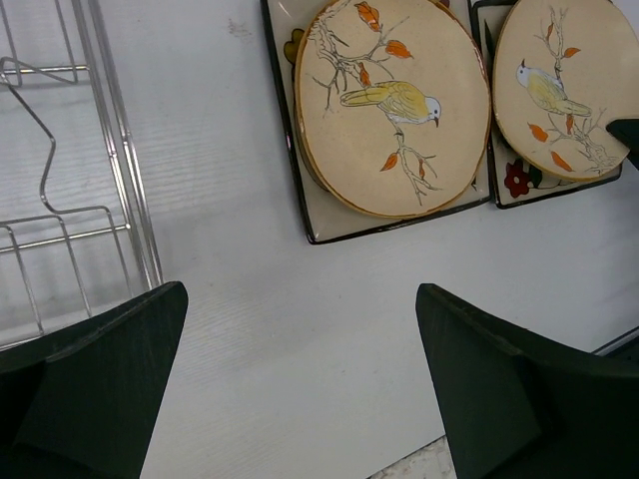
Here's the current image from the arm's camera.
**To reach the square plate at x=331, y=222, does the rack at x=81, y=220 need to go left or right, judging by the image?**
Right

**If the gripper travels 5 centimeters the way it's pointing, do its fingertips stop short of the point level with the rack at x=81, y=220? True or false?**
True

